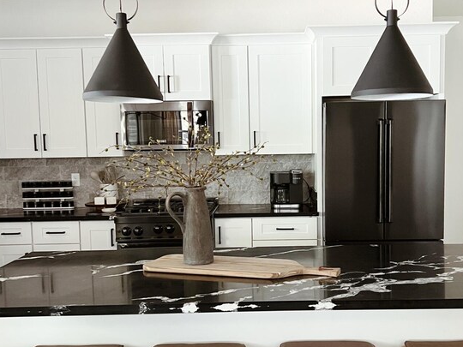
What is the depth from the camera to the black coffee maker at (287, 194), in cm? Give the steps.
Opposite edges: (288, 170), (288, 213)
Physical size across the view ≈ 36.6 cm
Size in pixels = 213 - 170 = 43 px
Focal length ≈ 530 px
Depth = focal length · physical size / size in pixels = 530 · 36.6 / 43 = 451.1 cm
